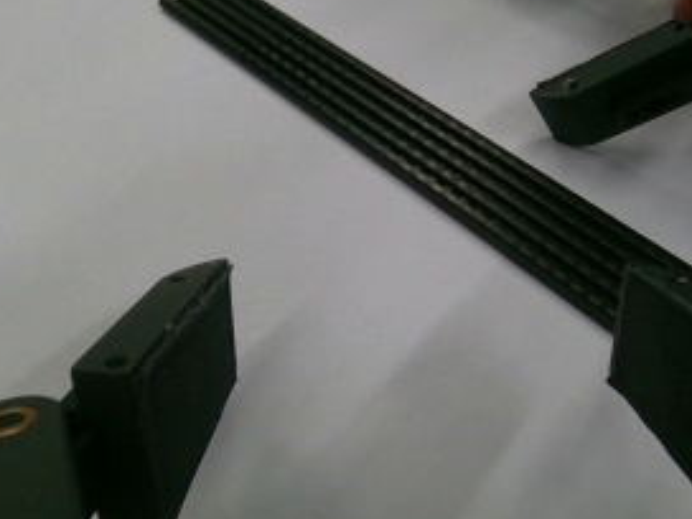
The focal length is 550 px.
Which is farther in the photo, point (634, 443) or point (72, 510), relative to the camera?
point (634, 443)

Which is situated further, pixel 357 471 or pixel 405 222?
pixel 405 222

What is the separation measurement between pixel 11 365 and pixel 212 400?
5.2 centimetres

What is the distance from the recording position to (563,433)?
0.11 meters

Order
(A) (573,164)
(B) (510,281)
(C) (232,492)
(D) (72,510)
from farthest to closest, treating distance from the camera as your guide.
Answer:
(A) (573,164)
(B) (510,281)
(C) (232,492)
(D) (72,510)

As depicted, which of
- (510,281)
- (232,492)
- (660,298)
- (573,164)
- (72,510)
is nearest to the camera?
(72,510)

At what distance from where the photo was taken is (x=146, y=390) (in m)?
0.06

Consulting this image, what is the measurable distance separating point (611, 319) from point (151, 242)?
0.351ft

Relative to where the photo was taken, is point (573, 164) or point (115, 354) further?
point (573, 164)

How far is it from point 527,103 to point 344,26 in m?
0.06

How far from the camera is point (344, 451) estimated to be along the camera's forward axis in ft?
0.35

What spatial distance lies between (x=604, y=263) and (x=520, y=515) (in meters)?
0.06

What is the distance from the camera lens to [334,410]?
11.1 cm

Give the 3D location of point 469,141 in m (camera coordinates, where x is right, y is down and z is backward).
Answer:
(0.034, -0.032, -0.150)

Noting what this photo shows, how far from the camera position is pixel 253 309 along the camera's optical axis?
0.396ft

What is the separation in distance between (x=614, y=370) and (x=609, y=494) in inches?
1.34

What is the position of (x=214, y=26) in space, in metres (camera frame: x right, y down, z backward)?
(-0.038, -0.069, -0.165)

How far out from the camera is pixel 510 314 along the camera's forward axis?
0.13 m

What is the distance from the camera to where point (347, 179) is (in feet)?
0.47

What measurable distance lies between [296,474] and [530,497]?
0.05 meters

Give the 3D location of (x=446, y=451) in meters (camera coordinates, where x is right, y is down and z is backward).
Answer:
(0.020, 0.038, -0.108)

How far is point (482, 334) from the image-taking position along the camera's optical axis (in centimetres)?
12.3

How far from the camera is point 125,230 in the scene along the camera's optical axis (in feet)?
0.42
